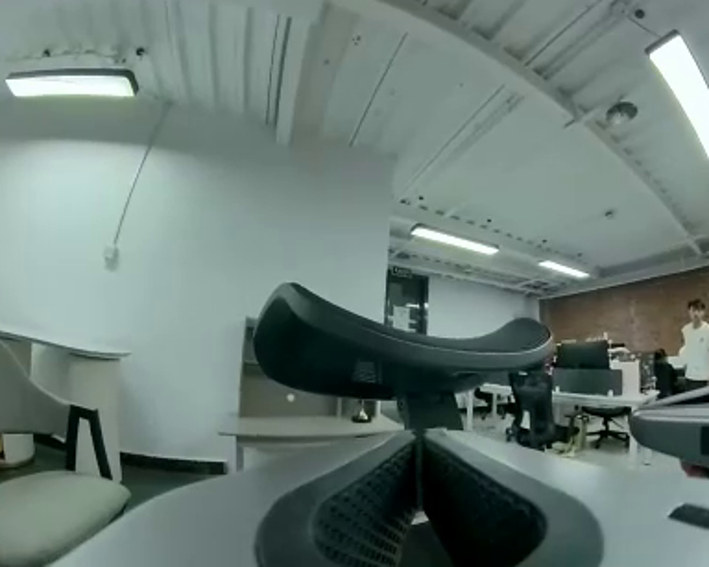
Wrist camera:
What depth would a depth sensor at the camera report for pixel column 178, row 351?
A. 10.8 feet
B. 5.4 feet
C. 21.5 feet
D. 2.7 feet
B
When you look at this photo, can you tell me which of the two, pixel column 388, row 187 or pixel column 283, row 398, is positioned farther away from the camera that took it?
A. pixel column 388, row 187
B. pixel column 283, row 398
A
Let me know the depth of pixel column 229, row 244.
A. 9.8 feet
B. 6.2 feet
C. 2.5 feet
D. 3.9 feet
B
